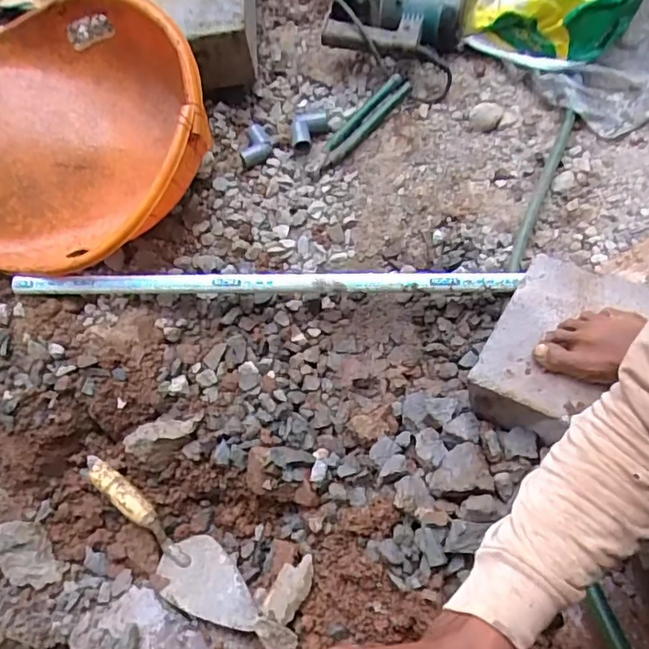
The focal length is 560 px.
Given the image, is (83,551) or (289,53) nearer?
(83,551)

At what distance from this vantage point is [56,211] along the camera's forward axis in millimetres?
891

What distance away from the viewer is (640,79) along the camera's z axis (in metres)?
0.906

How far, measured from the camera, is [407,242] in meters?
0.876

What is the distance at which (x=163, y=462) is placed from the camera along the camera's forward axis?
0.748 meters

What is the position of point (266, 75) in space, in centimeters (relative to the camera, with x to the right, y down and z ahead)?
(-11.1, -48.2, 108.9)

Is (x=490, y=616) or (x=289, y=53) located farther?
(x=289, y=53)

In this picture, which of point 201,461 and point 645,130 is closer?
point 201,461

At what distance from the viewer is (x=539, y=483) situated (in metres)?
0.396

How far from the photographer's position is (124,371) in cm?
77.9

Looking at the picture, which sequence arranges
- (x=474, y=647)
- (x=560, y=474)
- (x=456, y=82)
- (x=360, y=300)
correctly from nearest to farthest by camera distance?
(x=474, y=647) < (x=560, y=474) < (x=360, y=300) < (x=456, y=82)

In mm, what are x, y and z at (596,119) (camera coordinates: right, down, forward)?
(450, -339, 914)

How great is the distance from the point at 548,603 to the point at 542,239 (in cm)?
61.3

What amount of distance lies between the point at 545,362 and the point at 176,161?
550 millimetres

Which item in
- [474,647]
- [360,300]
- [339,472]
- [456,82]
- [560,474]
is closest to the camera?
[474,647]

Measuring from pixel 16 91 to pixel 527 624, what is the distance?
1021 millimetres

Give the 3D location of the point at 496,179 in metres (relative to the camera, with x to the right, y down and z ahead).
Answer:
(0.285, -0.241, 0.921)

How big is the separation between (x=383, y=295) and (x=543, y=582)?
1.741ft

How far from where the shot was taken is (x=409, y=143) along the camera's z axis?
93.3 centimetres

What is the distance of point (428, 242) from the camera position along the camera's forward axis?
0.879m

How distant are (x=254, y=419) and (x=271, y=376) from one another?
0.072 meters

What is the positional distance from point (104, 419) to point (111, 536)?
0.513ft

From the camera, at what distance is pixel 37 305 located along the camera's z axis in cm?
84.3
